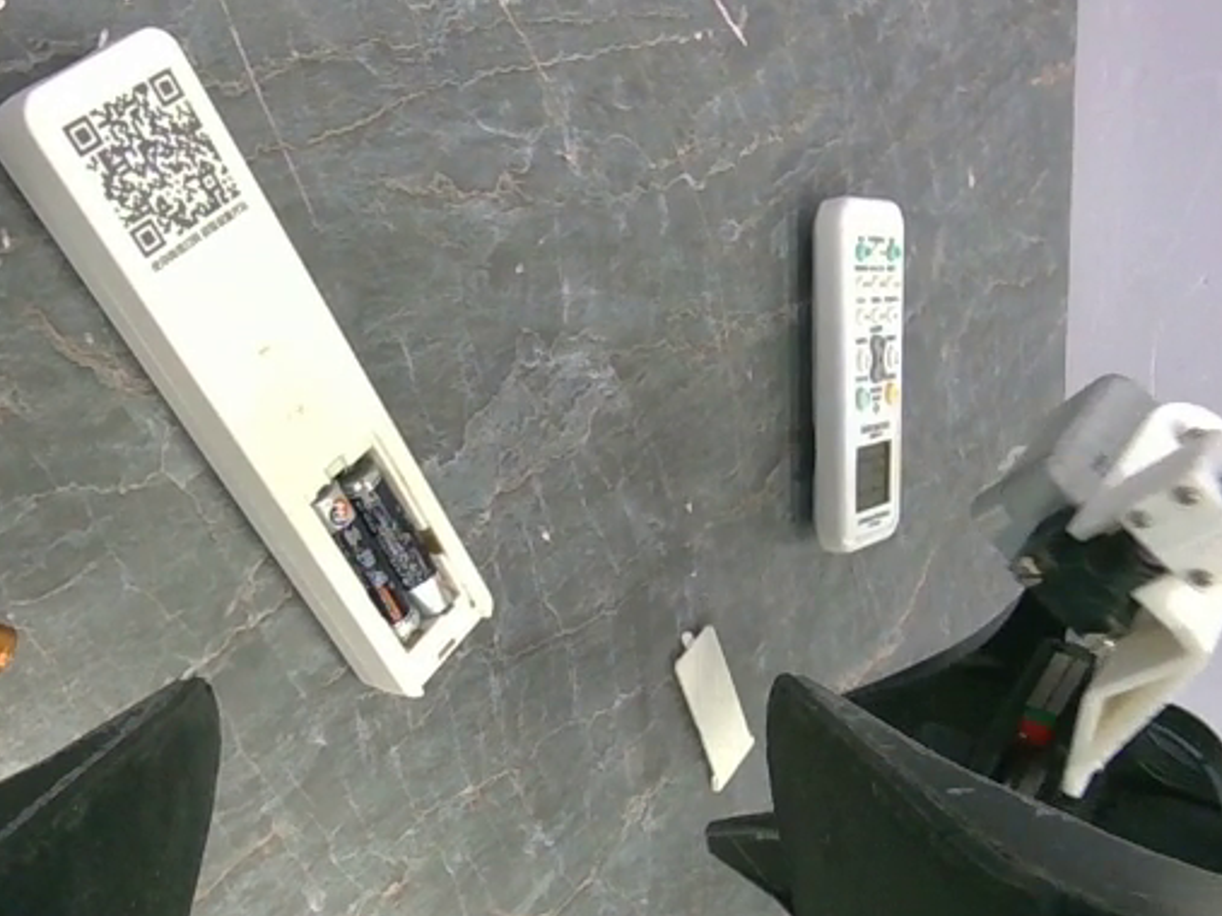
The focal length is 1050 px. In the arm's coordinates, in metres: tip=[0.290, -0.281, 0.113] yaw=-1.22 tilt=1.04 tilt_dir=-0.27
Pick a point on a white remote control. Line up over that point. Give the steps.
White remote control: pixel (859, 222)
Where the gripper would land: (151, 629)
Gap right in the picture ~ 0.265 m
Gap up in the picture ~ 0.122 m
Picture right, in the arm's axes = (cos(yaw), sin(yaw)) = (cos(-1.22), sin(-1.22)) = (0.344, -0.939)
Picture up, in the arm's axes = (-sin(yaw), cos(yaw)) = (0.939, 0.344)
Move = gap right * picture right + gap up * picture up = 0.265 * (0.344, -0.939) + 0.122 * (0.939, 0.344) = (0.206, -0.207) m
Target = tip + move = (0.290, -0.281) + (0.206, -0.207) = (0.496, -0.488) m
Length of the move = sqrt(0.206**2 + (-0.207)**2) = 0.292 m
Lined up already (within 0.02 m)? 0.292 >= 0.02, so no
